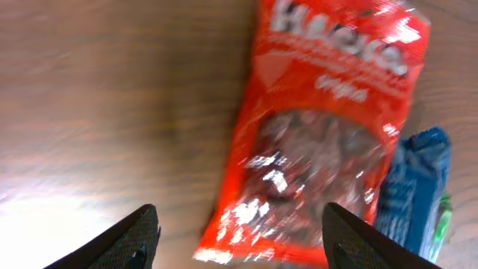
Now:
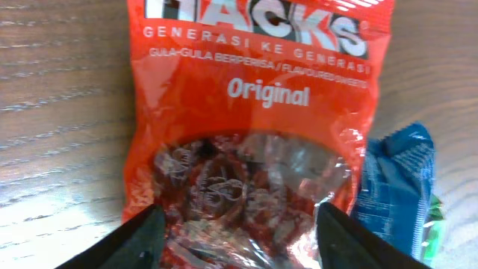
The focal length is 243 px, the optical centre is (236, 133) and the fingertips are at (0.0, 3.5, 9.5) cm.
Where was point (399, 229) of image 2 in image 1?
[418, 197]
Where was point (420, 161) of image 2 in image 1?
[437, 155]
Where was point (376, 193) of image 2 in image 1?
[402, 173]
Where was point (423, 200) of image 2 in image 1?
[437, 183]
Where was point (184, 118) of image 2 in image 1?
[285, 96]
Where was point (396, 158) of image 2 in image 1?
[420, 151]
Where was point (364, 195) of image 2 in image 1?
[393, 174]
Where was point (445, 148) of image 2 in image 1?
[456, 154]
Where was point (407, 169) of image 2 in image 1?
[428, 159]
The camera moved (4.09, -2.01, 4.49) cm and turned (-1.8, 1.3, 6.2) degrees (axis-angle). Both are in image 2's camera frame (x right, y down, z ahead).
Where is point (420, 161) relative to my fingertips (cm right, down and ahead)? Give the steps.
Match in image 1: (437, 155)
Lens distortion: small
With the camera's turn undone = (437, 155) rotated by (1.8, -1.3, -6.2) degrees = (428, 126)
Parallax in y = 126 − 161 = -35 px
Pixels from centre = 126 − 133 = -7 px
Depth = (focal length × move down − pixels from centre × move ahead) / parallax = (243 × (-2.01) − (-7) × 4.49) / (-35) = (-488.43 − (-31.43)) / (-35) = -457 / (-35) = 13.1 cm
Right of the camera = (x − centre x) × depth / focal length = (420 − 236) × 13.1 / 243 = 9.9 cm
Down from the camera = (y − centre y) × depth / focal length = (161 − 133) × 13.1 / 243 = 1.5 cm
From the fingertips = (right, down, depth) − fingertips = (9.9, 1.5, 13.1) − (0.0, 3.5, 9.5) = (9.9, -2.0, 3.6) cm
Between the fingers? no
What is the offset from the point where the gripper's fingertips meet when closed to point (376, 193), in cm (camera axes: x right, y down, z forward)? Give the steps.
Match in image 1: (402, 173)
Lens distortion: small
With the camera's turn undone = (402, 173) rotated by (1.8, -1.3, -6.2) degrees = (396, 147)
Parallax in y = 147 − 193 = -46 px
Pixels from centre = 147 − 133 = 14 px
Depth = (focal length × move down − pixels from centre × move ahead) / parallax = (243 × (-2.01) − 14 × 4.49) / (-46) = (-488.43 − 62.86) / (-46) = -551.29 / (-46) = 12.0 cm
Right of the camera = (x − centre x) × depth / focal length = (376 − 236) × 12.0 / 243 = 6.9 cm
Down from the camera = (y − centre y) × depth / focal length = (193 − 133) × 12.0 / 243 = 3.0 cm
From the fingertips = (right, down, depth) − fingertips = (6.9, 3.0, 12.0) − (0.0, 3.5, 9.5) = (6.9, -0.5, 2.5) cm
Between the fingers? no
